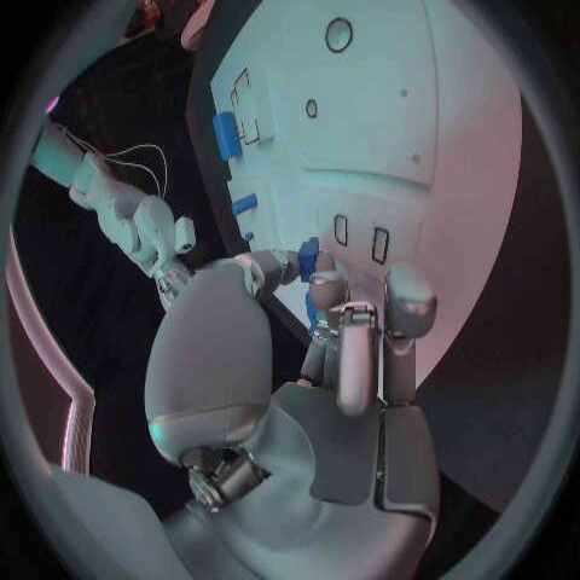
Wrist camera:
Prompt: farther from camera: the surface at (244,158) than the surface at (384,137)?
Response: yep

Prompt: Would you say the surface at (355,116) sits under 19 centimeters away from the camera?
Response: yep

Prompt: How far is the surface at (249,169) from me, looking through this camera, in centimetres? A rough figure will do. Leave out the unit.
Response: 22

